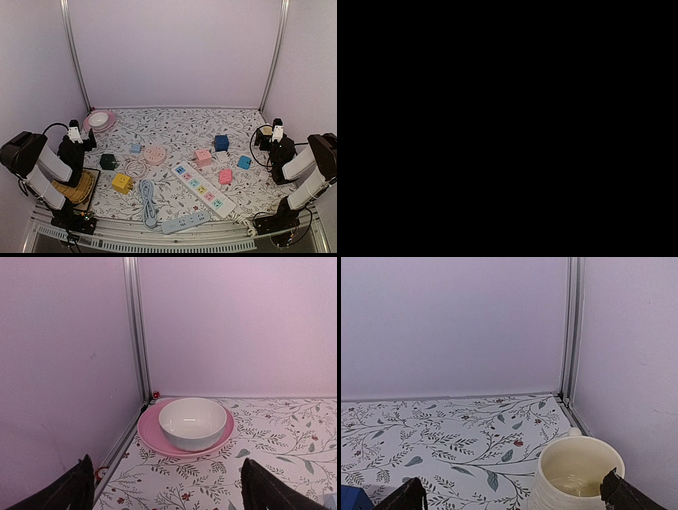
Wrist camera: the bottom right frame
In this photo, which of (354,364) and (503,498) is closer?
(503,498)

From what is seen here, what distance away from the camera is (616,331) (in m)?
0.321

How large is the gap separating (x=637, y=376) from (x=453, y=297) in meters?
0.379

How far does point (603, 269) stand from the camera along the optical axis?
0.327 m

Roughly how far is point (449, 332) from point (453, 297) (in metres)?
0.076

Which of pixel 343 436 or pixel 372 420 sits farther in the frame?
pixel 372 420

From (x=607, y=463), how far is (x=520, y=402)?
276 mm

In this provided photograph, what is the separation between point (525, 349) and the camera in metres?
0.486

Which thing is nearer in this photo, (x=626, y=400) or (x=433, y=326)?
(x=626, y=400)

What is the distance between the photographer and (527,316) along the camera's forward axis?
455mm

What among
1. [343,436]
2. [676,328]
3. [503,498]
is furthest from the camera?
[343,436]

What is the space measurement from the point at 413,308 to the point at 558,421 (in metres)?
0.386

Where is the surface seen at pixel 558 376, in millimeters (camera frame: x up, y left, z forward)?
(18, -122, 526)

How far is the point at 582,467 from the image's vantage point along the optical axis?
0.788 ft

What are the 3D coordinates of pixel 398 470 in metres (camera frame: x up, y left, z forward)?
(-0.132, 0.170, 0.279)

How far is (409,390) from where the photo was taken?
0.493 meters

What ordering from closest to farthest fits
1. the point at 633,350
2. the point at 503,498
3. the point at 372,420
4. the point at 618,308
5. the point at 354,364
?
the point at 503,498, the point at 633,350, the point at 618,308, the point at 372,420, the point at 354,364

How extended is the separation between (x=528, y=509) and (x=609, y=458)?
4.35 inches

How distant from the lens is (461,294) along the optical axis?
1.365 ft

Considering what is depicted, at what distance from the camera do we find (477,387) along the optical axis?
1.680 ft

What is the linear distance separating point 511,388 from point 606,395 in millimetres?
235

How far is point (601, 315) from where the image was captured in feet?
1.185

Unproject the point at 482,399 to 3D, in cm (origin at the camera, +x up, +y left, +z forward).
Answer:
(-3.6, 6.1, 48.3)
